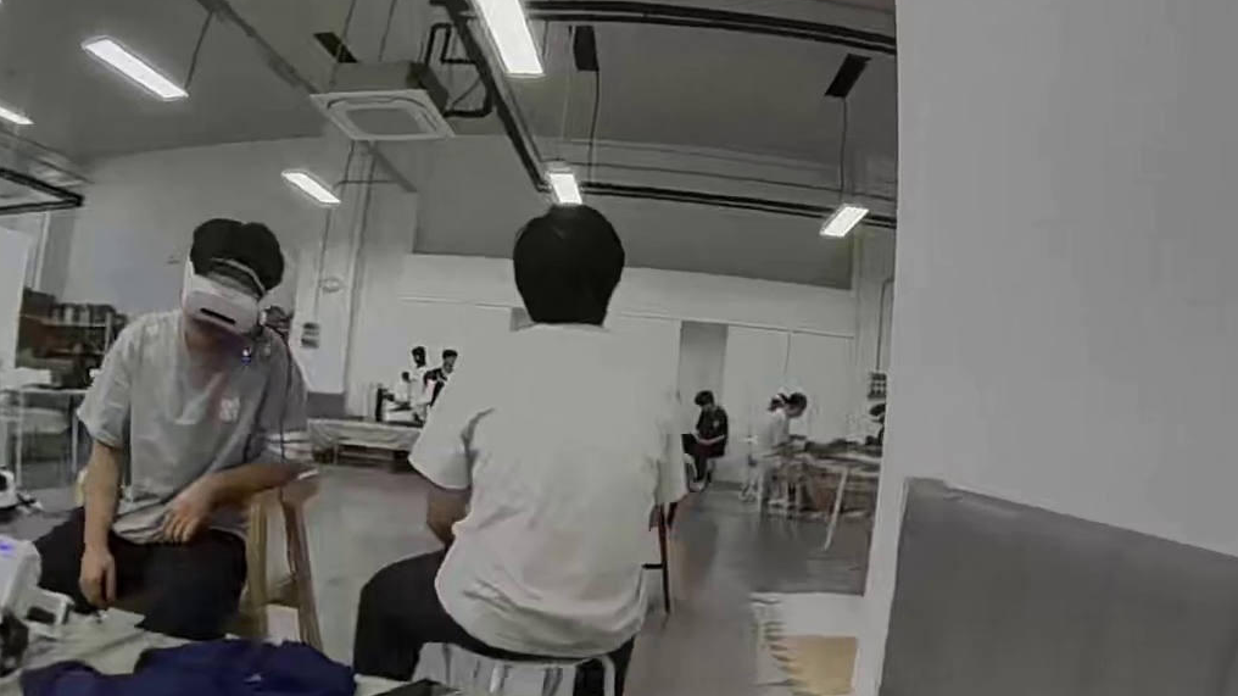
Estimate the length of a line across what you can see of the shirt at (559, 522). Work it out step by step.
Actual size ~ 58.4 cm
Edge pixels: (522, 329), (584, 653)
Size in the image = sqrt((584 - 522)**2 + (653 - 329)**2) = 330 px
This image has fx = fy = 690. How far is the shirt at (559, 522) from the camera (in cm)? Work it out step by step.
Depth = focal length * actual size / size in the image = 690 * 58.4 / 330 = 122.1 cm
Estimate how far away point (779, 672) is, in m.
2.472
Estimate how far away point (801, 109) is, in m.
8.311
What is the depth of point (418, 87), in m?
4.974
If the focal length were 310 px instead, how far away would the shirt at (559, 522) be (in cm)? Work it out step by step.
Depth = focal length * actual size / size in the image = 310 * 58.4 / 330 = 54.9 cm
